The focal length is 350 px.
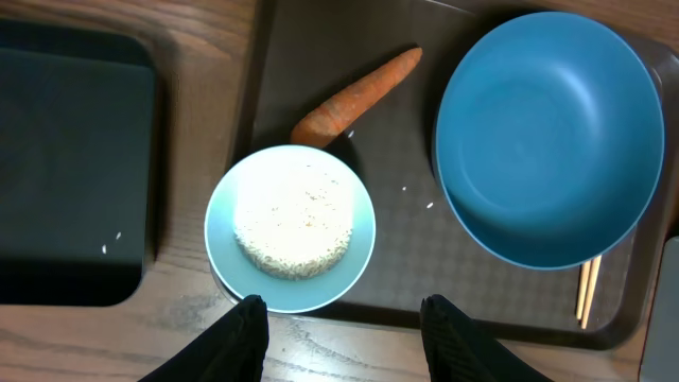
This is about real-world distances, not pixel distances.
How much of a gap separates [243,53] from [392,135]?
0.139m

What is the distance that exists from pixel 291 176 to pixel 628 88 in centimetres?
29.1

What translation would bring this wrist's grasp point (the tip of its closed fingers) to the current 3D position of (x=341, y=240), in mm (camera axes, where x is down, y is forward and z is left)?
(6, 186, 0)

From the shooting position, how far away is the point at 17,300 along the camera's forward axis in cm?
26.4

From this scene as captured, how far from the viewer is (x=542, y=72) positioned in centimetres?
30.5

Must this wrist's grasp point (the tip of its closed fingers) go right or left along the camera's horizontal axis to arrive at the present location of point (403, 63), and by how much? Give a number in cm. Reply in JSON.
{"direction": "right", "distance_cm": 5.1}

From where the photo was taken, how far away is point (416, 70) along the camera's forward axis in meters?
0.297

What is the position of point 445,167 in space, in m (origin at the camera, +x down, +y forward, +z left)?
(-0.021, 0.293, -0.088)

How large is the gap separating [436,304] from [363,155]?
0.216 m

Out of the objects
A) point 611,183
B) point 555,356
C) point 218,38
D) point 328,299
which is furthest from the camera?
point 555,356

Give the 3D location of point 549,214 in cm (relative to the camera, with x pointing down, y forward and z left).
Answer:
(2.1, 31.4, -19.0)

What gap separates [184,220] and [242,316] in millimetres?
226

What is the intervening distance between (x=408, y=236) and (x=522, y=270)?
0.118 meters

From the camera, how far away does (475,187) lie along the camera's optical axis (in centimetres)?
30.9

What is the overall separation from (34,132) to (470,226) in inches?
13.53

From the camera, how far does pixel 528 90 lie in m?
0.310

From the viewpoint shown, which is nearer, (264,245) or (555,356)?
(264,245)

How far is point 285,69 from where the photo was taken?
282mm

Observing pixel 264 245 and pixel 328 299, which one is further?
pixel 264 245

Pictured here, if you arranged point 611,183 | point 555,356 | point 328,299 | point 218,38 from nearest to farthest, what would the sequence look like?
point 328,299
point 218,38
point 611,183
point 555,356

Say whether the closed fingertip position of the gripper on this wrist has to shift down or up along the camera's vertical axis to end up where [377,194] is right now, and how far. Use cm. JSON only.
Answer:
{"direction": "up", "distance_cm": 3.1}

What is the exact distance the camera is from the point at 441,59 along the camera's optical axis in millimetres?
300

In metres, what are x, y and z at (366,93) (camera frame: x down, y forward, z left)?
(-0.076, 0.269, -0.019)

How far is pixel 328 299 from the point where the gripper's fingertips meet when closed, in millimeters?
164

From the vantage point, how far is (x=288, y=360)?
0.981ft

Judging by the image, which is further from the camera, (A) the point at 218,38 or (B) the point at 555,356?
(B) the point at 555,356

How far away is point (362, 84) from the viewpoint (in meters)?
0.270
